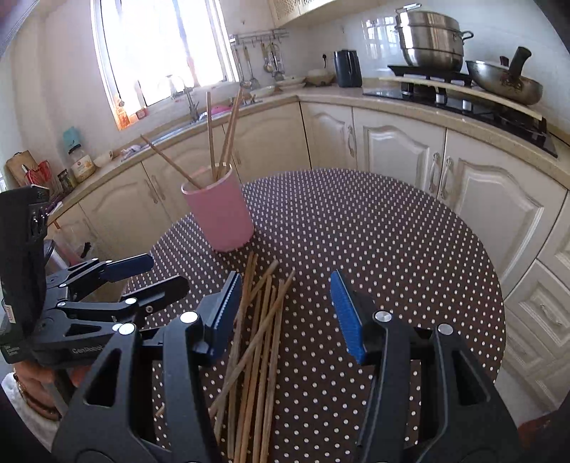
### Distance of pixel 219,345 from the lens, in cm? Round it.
7 cm

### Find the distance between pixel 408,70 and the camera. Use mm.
577 mm

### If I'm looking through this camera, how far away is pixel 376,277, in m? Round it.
0.23 m

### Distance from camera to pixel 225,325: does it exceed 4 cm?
yes

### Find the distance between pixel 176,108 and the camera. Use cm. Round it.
122 cm

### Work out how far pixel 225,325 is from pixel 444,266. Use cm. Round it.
26 cm

